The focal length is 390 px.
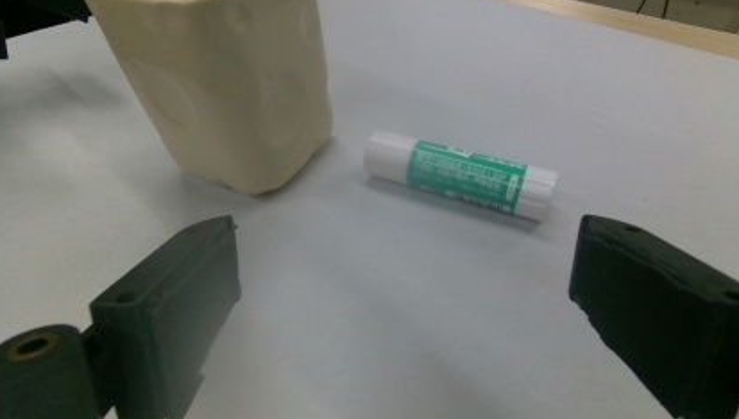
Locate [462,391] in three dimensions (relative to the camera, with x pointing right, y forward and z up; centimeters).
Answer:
(3.4, 14.3, -6.7)

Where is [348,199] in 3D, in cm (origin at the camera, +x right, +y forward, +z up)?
(-1.2, 21.4, 0.5)

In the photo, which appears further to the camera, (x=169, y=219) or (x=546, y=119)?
(x=546, y=119)

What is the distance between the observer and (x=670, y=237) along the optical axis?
183 millimetres

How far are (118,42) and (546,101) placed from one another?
25.1cm

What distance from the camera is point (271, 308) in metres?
0.171

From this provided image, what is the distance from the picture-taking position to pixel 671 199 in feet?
0.650

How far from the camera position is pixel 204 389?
14.9 cm

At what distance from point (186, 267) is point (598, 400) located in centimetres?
14.4

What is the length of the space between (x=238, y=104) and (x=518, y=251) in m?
0.144

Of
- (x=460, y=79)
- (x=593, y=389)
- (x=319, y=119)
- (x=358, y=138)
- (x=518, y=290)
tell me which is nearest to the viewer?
(x=593, y=389)

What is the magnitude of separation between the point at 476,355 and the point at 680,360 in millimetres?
90

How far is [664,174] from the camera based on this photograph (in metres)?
0.211

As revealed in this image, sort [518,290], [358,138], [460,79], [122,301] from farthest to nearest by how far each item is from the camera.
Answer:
[460,79] → [358,138] → [518,290] → [122,301]

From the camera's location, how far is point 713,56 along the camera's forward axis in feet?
0.946

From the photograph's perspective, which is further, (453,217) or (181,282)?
(453,217)

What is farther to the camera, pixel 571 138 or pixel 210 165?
pixel 571 138

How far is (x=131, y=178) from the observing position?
0.239 meters

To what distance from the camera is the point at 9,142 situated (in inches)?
10.82

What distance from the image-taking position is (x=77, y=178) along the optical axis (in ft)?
0.796

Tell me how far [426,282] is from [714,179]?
0.552ft

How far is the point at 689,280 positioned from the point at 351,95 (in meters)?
0.250

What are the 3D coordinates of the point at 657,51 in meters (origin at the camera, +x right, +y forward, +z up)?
(0.225, 0.300, 0.124)
